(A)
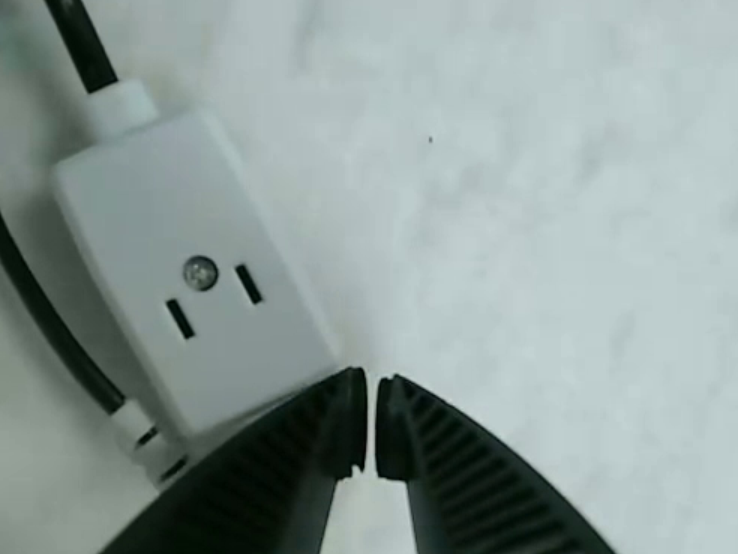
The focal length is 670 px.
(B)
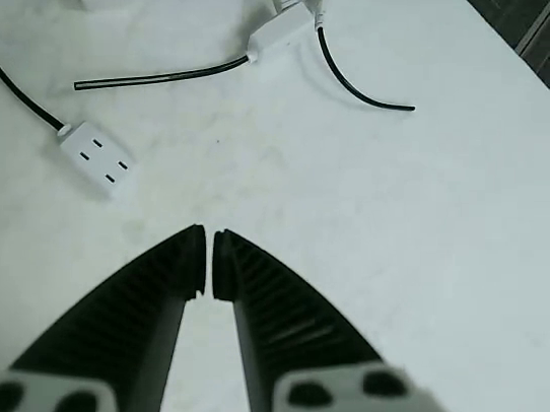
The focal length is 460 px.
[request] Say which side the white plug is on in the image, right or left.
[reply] Left
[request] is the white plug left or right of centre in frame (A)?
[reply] Left
